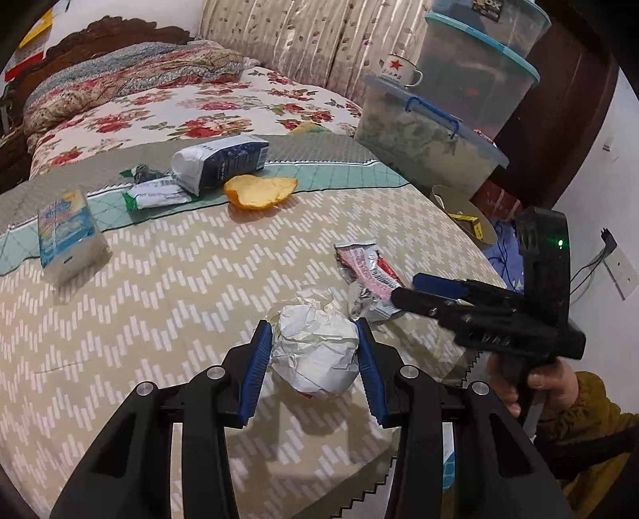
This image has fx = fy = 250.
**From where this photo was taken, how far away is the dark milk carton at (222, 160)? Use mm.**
The camera is 241 mm from the dark milk carton at (222, 160).

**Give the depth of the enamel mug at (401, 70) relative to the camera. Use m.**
0.474 m, roughly.

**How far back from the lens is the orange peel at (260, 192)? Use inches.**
That's 10.3 in.

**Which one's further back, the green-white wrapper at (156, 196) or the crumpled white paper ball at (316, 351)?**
The green-white wrapper is deeper.

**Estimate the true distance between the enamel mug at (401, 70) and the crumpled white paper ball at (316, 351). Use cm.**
Around 72.8 cm.

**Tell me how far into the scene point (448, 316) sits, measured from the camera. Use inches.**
Estimated at 5.6 in.

